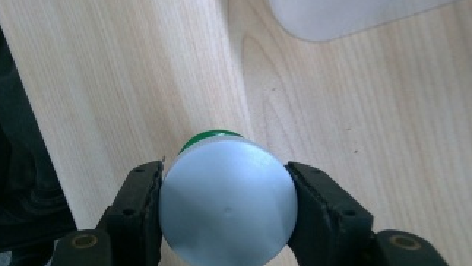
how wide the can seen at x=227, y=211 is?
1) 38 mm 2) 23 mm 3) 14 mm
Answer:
1
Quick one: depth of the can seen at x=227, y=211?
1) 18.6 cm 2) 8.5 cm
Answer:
2
